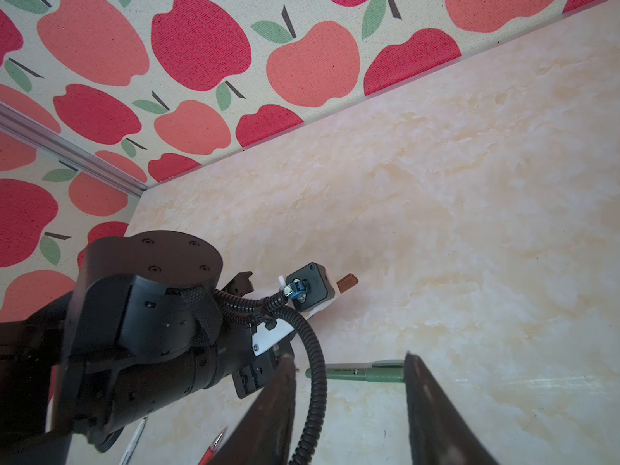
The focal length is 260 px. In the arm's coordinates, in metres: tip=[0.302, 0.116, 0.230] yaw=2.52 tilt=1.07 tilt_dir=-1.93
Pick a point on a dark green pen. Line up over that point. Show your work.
Dark green pen: at (385, 370)
Going straight down, the gripper lands at: (440, 379)
Gap right in the image: about -0.054 m
Gap up in the image: about 0.009 m
Image right, in the arm's axes = (cos(yaw), sin(yaw)) = (cos(2.52), sin(2.52)) = (-0.813, 0.582)
Image up, in the arm's axes = (-sin(yaw), cos(yaw)) = (-0.582, -0.813)
Move = gap right * image right + gap up * image up = -0.054 * (-0.813, 0.582) + 0.009 * (-0.582, -0.813) = (0.039, -0.039) m
Target = tip + move = (0.302, 0.116) + (0.039, -0.039) = (0.341, 0.077) m
Distance to move = sqrt(0.039^2 + (-0.039)^2) = 0.055 m
Lined up before moving (within 0.02 m)? 0.055 >= 0.02, so no
